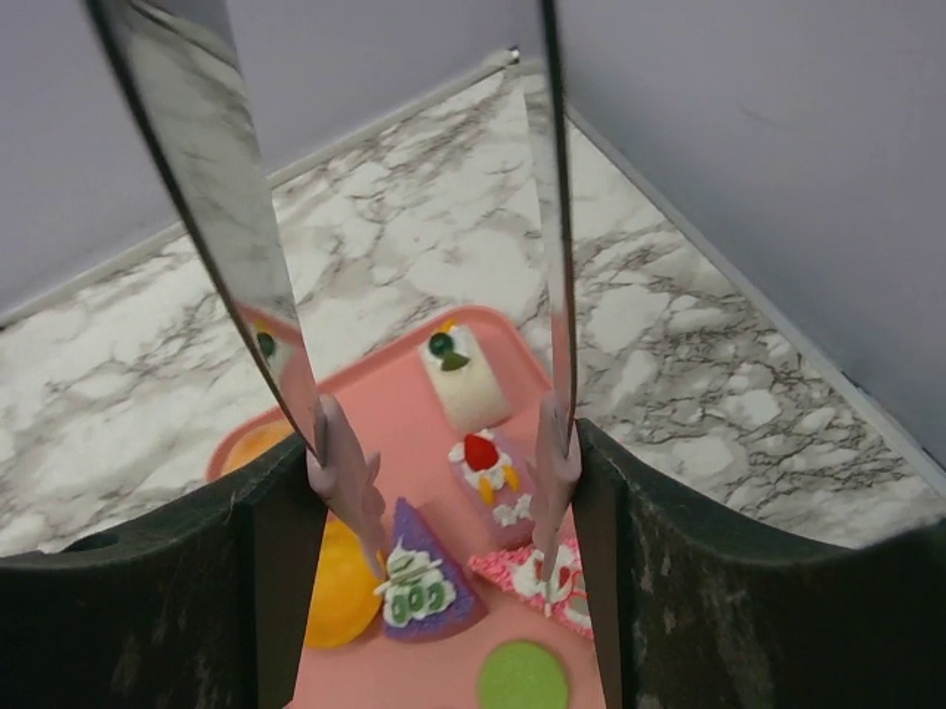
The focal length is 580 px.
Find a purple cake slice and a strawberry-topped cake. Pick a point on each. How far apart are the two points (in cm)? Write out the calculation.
Purple cake slice: pixel (432, 604), depth ≈ 28.0 cm
Strawberry-topped cake: pixel (491, 471), depth ≈ 28.9 cm
Offset across the image ≈ 6.9 cm
Depth offset = 28.9 − 28.0 = 0.9 cm
Distance = √(offset across the image² + depth offset²) = √(6.9² + 0.9²) = 7.0 cm
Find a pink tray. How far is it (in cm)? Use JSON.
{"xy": [386, 395], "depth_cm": 38.1}
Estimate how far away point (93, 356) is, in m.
0.446
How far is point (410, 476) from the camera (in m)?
0.351
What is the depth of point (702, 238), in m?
0.411
